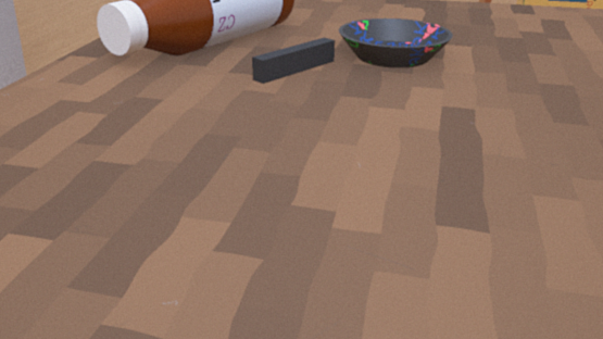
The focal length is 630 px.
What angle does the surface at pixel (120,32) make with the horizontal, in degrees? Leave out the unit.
90
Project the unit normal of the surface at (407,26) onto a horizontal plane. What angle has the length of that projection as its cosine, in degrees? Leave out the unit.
38
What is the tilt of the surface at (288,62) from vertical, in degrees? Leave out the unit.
0
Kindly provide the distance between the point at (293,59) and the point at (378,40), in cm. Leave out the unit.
8
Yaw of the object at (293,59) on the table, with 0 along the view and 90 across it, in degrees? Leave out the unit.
44
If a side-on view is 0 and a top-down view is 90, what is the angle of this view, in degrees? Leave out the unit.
27
